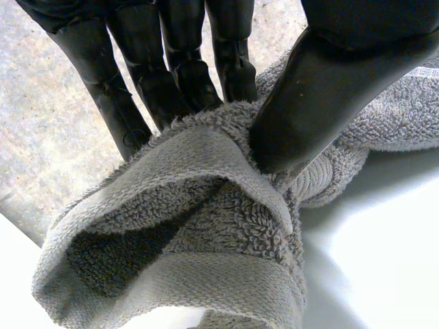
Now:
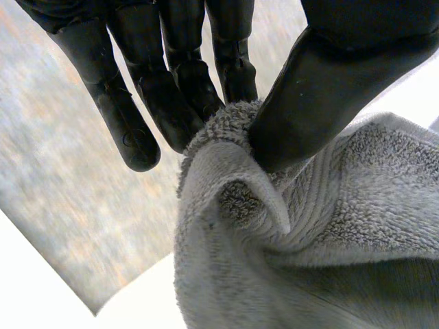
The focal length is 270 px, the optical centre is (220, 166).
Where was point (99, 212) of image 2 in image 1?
[43, 147]
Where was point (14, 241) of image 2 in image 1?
out of view
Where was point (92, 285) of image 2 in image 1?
[43, 225]
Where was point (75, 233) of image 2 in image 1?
[18, 170]
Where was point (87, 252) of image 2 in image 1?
[34, 191]
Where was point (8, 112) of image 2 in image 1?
out of view
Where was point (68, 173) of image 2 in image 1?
[1, 101]
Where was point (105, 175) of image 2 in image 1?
[47, 106]
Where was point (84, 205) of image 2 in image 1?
[24, 139]
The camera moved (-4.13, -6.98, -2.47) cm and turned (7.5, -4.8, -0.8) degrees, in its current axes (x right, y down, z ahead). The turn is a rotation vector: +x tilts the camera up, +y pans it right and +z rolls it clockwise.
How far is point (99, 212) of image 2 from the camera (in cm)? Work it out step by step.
Same point in image 1: (43, 147)
Lens distortion: small
Corrected for the turn = (43, 147) rotated by (-7.5, 4.8, 0.8) degrees = (74, 180)
Disparity in y = 180 − 212 = -32 px
Pixels from centre = 180 − 166 = 14 px
Depth = (focal length × move down − pixels from centre × move ahead) / disparity = (270 × (-6.98) − 14 × (-2.47)) / (-32) = (-1884.6 − (-34.58)) / (-32) = -1850.02 / (-32) = 57.8 cm
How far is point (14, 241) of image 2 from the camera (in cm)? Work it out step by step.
Same point in image 1: out of view, so can't triangulate
Estimated depth ≈ 50.9 cm
